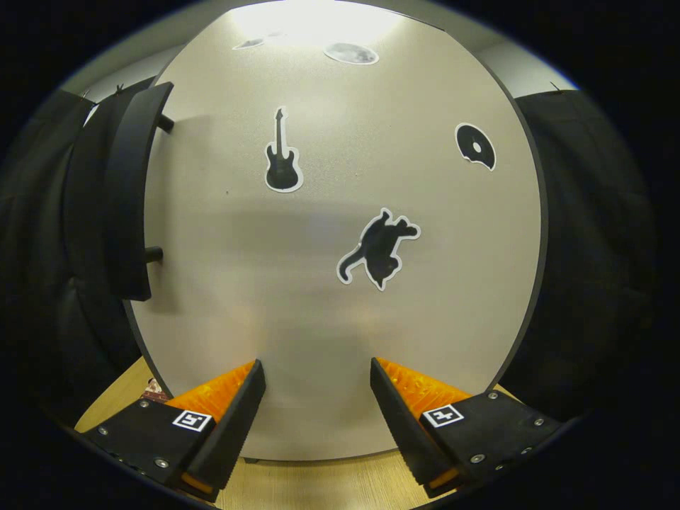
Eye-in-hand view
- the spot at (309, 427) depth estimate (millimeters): 165
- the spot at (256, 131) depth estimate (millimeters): 116
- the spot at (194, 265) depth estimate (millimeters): 122
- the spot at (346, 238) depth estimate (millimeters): 140
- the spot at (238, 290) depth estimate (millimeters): 131
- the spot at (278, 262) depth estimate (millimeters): 132
